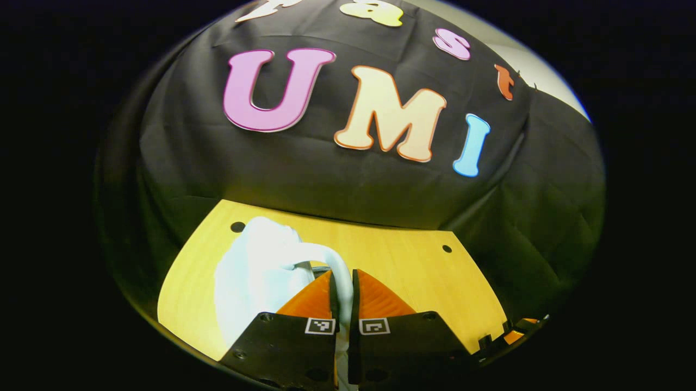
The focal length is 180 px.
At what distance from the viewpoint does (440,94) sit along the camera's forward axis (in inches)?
16.22

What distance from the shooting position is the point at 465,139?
508 mm

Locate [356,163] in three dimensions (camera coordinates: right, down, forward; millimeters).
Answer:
(28, -124, 526)

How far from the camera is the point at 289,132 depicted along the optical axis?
445mm

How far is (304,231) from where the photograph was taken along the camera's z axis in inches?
22.27

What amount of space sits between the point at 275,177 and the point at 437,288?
2.263 feet

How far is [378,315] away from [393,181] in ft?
1.774

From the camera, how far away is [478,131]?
49.4 centimetres

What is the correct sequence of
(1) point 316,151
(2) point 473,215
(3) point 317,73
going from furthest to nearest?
(2) point 473,215 → (1) point 316,151 → (3) point 317,73

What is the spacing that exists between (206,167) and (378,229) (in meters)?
0.729

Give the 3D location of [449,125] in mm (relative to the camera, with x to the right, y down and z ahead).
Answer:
(353, -286, 477)

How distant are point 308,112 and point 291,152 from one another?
0.145 meters

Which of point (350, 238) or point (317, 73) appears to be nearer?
point (317, 73)

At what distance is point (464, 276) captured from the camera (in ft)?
1.711

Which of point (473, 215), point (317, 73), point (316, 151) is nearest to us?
point (317, 73)

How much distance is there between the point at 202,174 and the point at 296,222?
0.434 meters

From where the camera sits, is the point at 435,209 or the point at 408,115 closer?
the point at 408,115

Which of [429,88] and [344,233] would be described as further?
[344,233]

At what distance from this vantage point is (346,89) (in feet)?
1.280

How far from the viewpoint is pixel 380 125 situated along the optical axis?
460 mm

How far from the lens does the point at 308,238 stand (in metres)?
0.544

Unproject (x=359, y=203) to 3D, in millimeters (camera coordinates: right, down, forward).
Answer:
(42, 22, 613)

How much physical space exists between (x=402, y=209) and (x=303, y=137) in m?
0.458
